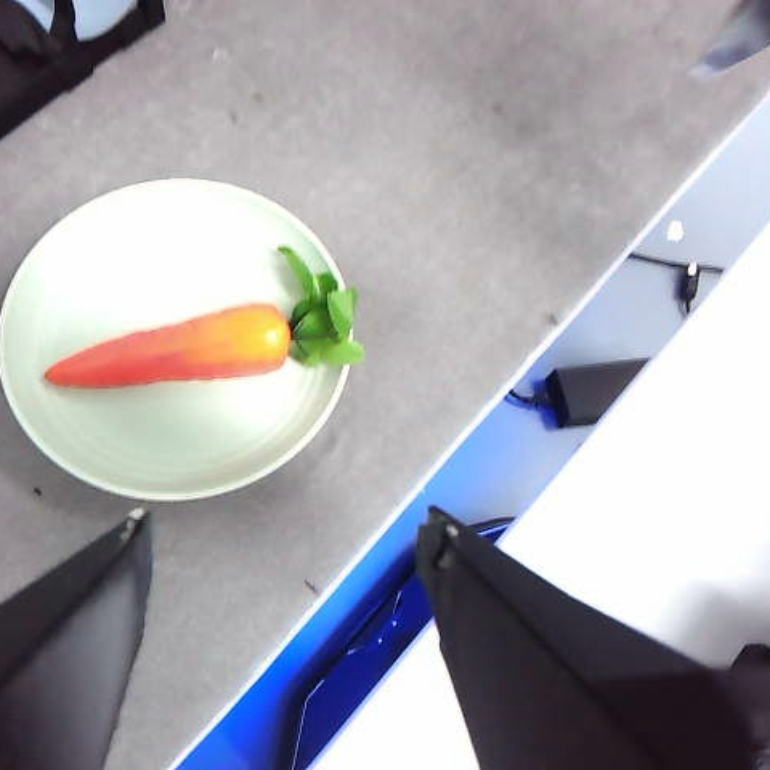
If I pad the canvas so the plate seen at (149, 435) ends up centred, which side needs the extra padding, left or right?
Left.

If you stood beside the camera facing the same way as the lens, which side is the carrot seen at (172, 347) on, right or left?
Left.

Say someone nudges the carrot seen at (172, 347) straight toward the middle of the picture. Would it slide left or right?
Right.

